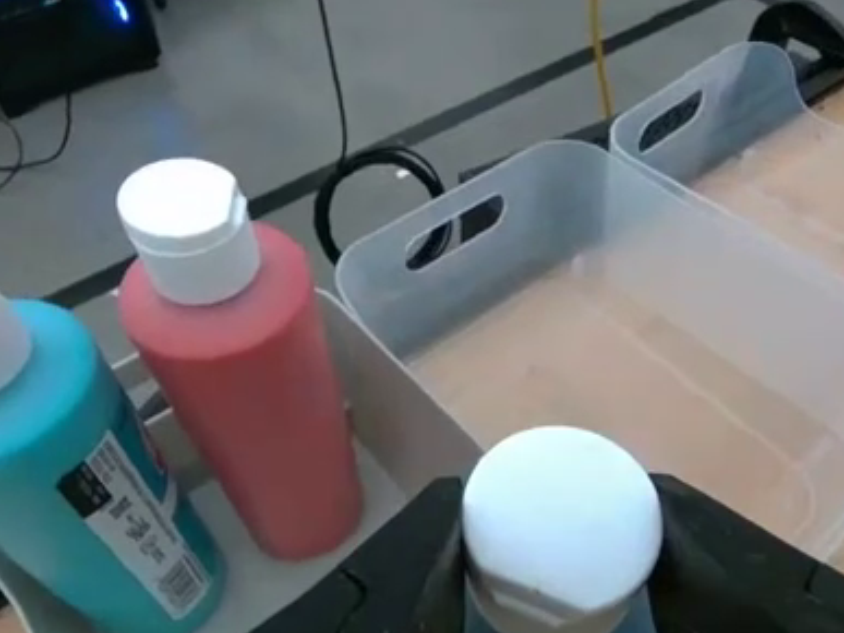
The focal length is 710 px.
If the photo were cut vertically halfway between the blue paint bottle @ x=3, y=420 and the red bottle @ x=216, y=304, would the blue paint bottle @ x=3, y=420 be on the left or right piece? left
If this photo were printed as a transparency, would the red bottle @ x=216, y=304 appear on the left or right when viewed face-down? right
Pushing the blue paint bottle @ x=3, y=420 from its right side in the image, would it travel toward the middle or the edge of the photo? the edge
